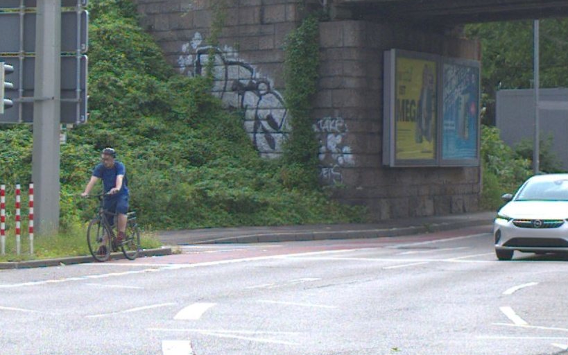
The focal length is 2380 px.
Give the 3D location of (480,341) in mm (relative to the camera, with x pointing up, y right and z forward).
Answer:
(-1798, 2165, 26469)

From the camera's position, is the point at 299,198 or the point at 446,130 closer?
the point at 299,198

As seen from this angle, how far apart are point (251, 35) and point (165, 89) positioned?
2.90m

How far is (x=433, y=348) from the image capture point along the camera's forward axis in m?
25.3

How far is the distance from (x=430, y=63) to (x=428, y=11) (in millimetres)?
5534

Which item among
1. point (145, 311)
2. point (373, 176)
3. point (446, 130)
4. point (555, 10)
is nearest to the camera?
point (145, 311)

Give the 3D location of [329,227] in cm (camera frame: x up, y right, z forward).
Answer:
(-117, 105, 5602)

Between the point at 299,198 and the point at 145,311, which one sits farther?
the point at 299,198

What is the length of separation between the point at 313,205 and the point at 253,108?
4108mm

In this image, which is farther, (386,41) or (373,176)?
(386,41)

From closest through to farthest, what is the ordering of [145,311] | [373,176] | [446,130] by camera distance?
[145,311], [373,176], [446,130]

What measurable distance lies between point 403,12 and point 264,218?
20.9ft

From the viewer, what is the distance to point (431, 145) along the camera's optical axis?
59896 millimetres

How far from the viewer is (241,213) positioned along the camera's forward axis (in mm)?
54248

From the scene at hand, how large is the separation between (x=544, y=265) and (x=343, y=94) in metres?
17.8

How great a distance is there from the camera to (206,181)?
57.8 metres

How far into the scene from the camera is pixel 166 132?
59.3 metres

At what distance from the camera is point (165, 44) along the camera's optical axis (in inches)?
2488

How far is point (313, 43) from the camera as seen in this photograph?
58.1m

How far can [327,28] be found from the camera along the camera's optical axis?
191 feet

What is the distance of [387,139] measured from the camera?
57440 mm

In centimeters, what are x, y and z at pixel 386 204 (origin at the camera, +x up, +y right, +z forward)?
(-63, 246, 5757)

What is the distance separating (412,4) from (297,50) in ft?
11.6
